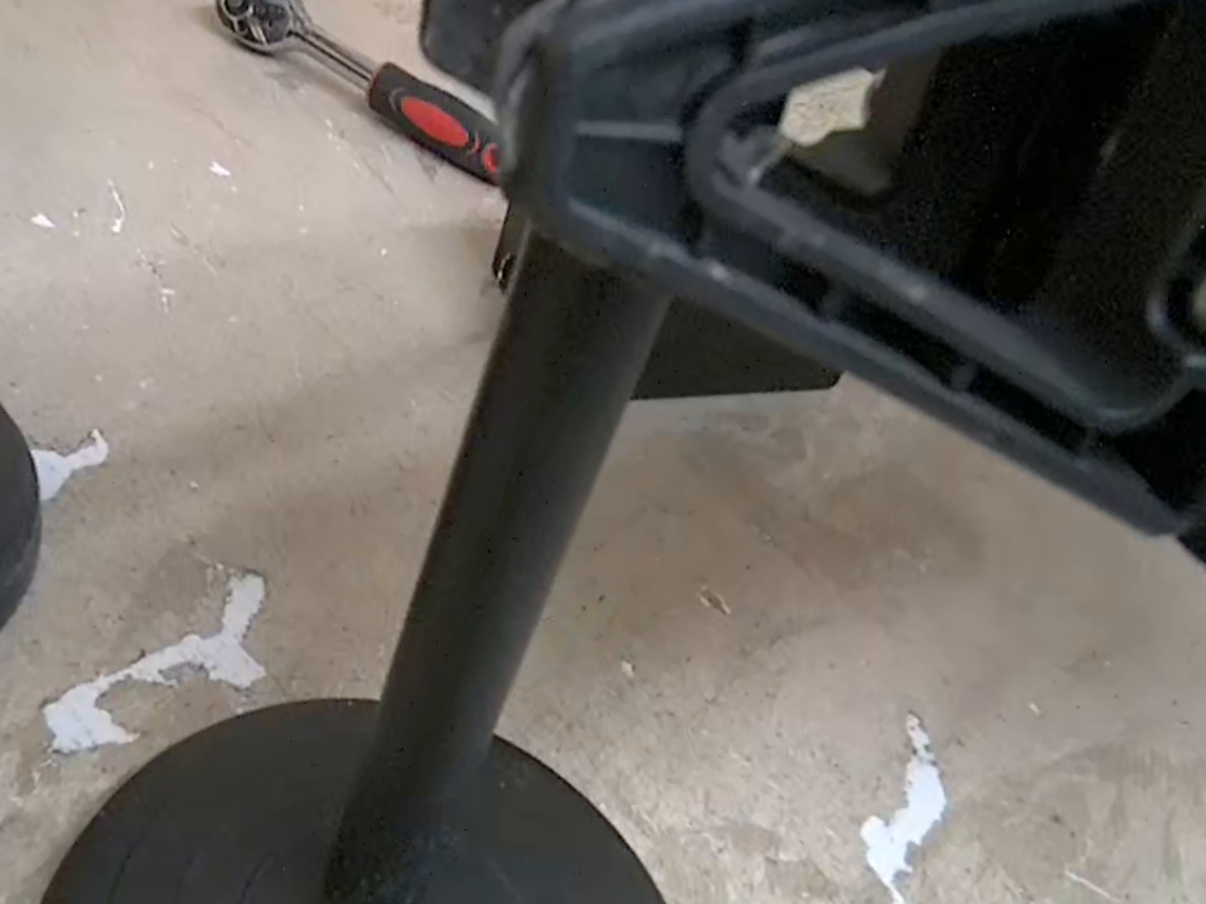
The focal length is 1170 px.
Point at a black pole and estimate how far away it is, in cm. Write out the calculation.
Location: (543, 459)
Edges: (414, 589), (532, 631)
Apparent size = √((532 − 414)² + (631 − 589)²) = 125 px
Actual size ≈ 1.5 cm
Distance = focal length × actual size ÷ apparent size = 1170 × 1.5 ÷ 125 = 14.0 cm
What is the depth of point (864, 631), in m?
0.303
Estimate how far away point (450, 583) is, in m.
0.143
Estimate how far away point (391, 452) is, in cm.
31.1
